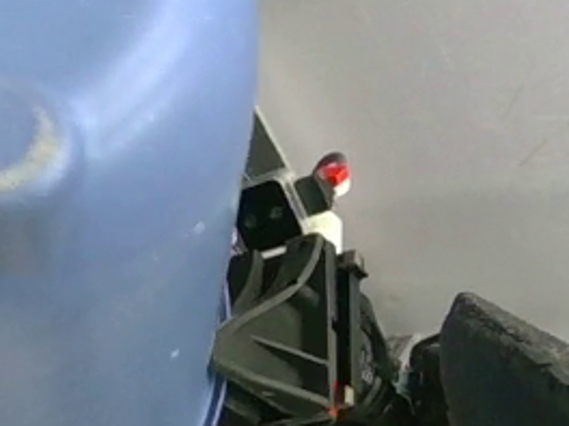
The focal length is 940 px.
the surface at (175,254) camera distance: 23.9 cm
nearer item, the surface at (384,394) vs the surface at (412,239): the surface at (384,394)
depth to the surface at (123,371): 26.4 cm
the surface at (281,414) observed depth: 46.8 cm
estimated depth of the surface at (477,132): 79.1 cm
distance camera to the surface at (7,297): 20.7 cm
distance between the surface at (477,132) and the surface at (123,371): 57.5 cm
